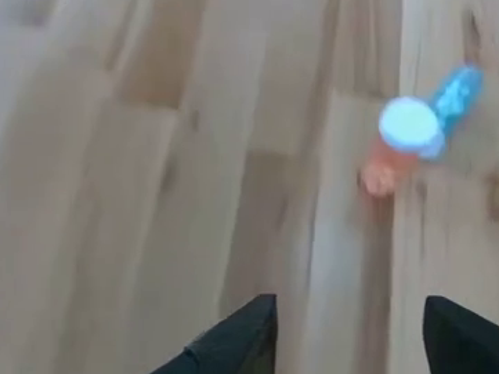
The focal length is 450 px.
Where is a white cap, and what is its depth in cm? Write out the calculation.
Position in the image: (412, 133)
Opposite edges: (380, 116), (442, 135)
Size in pixels = sqrt((442 - 380)**2 + (135 - 116)**2) = 65 px
Actual size ~ 3.0 cm
Depth = focal length * actual size / size in pixels = 450 * 3.0 / 65 = 20.8 cm
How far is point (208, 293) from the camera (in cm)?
23.1
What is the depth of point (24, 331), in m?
0.21
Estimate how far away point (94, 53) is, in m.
0.27
